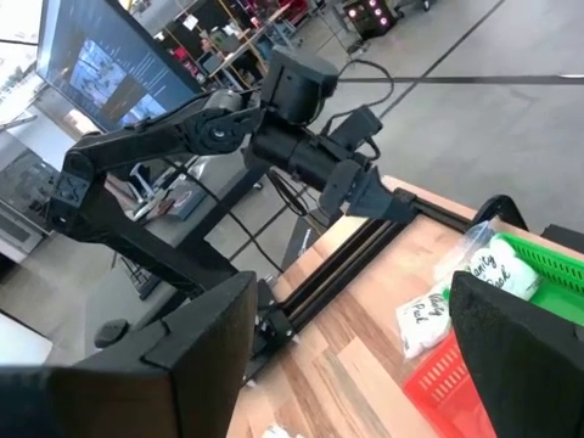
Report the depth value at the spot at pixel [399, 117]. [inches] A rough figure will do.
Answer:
113
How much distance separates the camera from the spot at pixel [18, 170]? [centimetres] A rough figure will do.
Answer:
485
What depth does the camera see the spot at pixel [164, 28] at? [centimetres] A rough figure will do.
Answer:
448
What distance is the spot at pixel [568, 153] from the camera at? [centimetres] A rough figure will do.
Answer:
163
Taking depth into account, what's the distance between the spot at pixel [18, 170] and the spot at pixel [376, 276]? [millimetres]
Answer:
5419
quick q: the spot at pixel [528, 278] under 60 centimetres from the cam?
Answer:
Yes.
